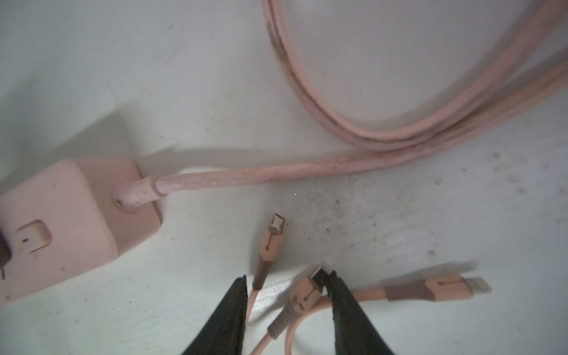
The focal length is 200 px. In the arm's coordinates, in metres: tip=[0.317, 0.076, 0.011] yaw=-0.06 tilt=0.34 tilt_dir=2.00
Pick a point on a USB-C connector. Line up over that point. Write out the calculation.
USB-C connector: pixel (304, 294)
Where the gripper would land: (289, 279)
Offset right in the image ≈ 0.008 m
Offset up in the image ≈ -0.004 m
Image right, in the arm's axes = (cos(yaw), sin(yaw)) = (cos(-0.06), sin(-0.06)) = (0.998, -0.060)
Image up, in the arm's axes = (-sin(yaw), cos(yaw)) = (0.060, 0.998)
Move = offset right · image right + offset up · image up = 0.008 · (0.998, -0.060) + (-0.004) · (0.060, 0.998) = (0.008, -0.004) m
Target = tip + move = (0.317, 0.076) + (0.008, -0.004) = (0.325, 0.072) m
Distance to move = √(0.008² + (-0.004)²) = 0.009 m
Lined up already (within 0.02 m)? 0.009 < 0.02, so yes
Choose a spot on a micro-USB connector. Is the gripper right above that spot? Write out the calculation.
Micro-USB connector: pixel (271, 240)
Where the gripper would land: (289, 279)
Offset right in the image ≈ -0.009 m
Offset up in the image ≈ 0.020 m
Image right, in the arm's axes = (cos(yaw), sin(yaw)) = (cos(-0.06), sin(-0.06)) = (0.998, -0.060)
Image up, in the arm's axes = (-sin(yaw), cos(yaw)) = (0.060, 0.998)
Move = offset right · image right + offset up · image up = -0.009 · (0.998, -0.060) + 0.020 · (0.060, 0.998) = (-0.008, 0.021) m
Target = tip + move = (0.317, 0.076) + (-0.008, 0.021) = (0.309, 0.097) m
Distance to move = √((-0.008)² + 0.021²) = 0.022 m
Lined up (within 0.02 m)? 0.022 ≥ 0.02, so no
